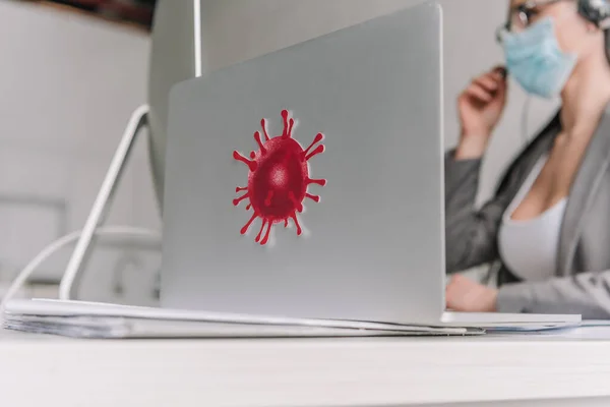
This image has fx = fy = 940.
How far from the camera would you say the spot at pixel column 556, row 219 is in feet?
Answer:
4.6 ft
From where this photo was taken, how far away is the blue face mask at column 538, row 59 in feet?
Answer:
4.8 ft
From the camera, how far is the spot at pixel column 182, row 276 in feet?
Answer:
3.3 ft
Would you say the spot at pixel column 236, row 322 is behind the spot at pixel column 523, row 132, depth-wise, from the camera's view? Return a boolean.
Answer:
false
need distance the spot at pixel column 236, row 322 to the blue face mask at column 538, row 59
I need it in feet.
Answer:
2.8 ft
